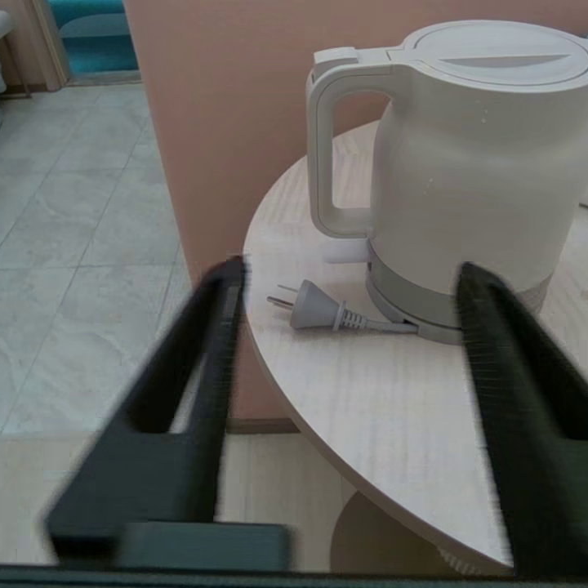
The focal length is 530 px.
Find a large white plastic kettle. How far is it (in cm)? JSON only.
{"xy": [491, 82], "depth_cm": 29.1}
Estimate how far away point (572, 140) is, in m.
0.311
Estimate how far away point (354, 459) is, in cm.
32.9
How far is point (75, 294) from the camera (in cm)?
159.0
